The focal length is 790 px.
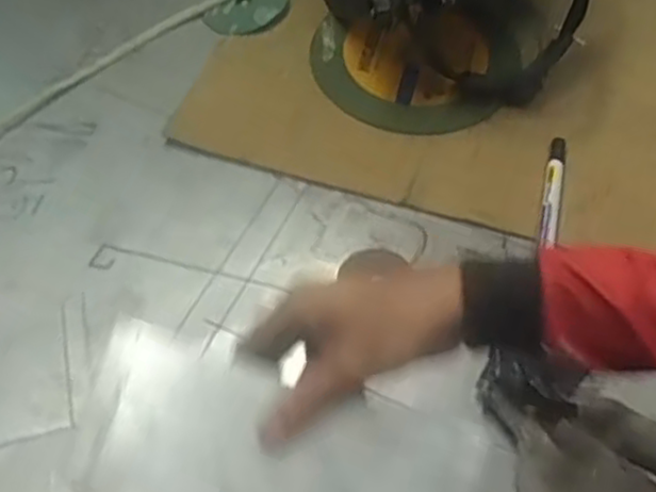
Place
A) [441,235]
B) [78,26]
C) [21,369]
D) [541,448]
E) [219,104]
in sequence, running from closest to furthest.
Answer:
[541,448] → [21,369] → [441,235] → [219,104] → [78,26]

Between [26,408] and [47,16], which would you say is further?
[47,16]

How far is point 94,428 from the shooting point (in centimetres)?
45.5

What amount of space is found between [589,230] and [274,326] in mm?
339

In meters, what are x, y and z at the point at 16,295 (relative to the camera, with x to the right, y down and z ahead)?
(-0.243, 0.037, 0.650)

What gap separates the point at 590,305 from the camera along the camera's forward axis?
0.397 metres

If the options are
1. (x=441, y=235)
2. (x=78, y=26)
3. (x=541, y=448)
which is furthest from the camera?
(x=78, y=26)

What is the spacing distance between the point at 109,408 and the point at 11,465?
16.9 cm

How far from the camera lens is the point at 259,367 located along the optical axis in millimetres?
452

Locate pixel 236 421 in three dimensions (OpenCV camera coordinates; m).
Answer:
(-0.048, 0.094, 0.445)

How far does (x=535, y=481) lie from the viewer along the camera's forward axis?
542mm

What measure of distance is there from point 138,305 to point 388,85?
0.313 meters

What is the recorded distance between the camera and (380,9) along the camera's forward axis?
0.659 m

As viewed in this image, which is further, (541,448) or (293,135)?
(293,135)

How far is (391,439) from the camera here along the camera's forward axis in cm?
44.4

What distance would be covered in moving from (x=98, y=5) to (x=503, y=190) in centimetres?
48.1

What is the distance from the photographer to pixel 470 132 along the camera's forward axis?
2.355 feet

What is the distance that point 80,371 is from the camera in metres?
0.613

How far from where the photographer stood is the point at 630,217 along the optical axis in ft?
2.213

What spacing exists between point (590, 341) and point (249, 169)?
1.279ft

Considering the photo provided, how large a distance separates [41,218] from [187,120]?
6.01 inches

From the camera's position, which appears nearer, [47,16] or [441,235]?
[441,235]

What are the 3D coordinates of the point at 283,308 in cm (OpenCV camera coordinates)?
(-2.4, 3.4, 45.1)
